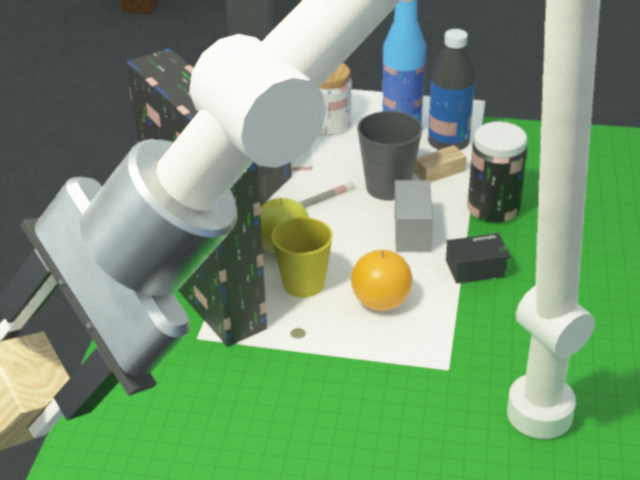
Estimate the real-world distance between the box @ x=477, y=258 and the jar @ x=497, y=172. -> Around 0.4 ft, point to point.
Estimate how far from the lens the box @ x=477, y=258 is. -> 4.3 ft or so.
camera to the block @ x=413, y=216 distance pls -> I'd estimate 4.4 ft.
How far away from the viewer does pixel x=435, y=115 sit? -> Approximately 5.0 ft.
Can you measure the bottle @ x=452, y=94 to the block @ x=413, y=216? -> 0.8 ft
